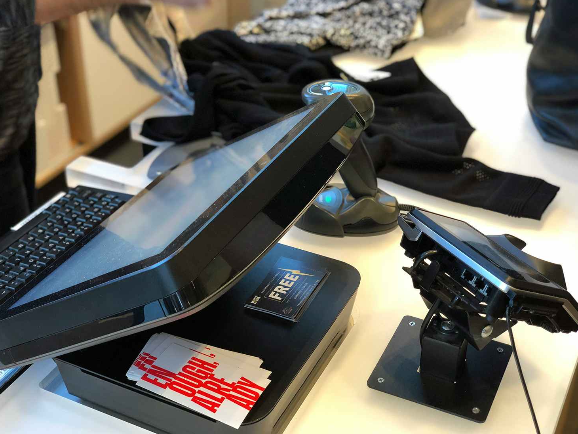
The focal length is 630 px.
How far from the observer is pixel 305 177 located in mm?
612

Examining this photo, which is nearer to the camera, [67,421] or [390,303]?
[67,421]

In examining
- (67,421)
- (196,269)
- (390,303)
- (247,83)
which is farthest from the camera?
(247,83)

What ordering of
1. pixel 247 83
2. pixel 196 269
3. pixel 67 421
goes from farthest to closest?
pixel 247 83
pixel 67 421
pixel 196 269

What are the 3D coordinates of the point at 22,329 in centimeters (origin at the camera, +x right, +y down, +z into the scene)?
(-24, 10, 57)

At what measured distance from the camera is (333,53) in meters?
1.43

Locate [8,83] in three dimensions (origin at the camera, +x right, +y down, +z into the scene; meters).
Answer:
(-0.43, -0.20, 0.96)

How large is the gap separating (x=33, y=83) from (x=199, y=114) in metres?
0.27

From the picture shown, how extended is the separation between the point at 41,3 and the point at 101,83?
4.71 ft

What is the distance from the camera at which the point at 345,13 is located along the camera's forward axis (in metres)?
1.53

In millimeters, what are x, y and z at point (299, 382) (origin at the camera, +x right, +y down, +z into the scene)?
(10, 167, 640)

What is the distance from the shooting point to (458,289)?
61 centimetres

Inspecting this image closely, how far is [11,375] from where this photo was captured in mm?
679

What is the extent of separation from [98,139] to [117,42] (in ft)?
4.06

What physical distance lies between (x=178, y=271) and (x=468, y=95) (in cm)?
97

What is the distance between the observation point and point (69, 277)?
593 millimetres

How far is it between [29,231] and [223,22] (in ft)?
7.14

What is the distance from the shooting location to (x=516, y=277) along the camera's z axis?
57 cm

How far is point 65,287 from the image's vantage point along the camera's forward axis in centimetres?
57

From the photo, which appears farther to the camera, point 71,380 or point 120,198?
point 120,198

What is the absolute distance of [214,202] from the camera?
571mm

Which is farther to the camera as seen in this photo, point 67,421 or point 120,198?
point 120,198

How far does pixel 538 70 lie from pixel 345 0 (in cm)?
59
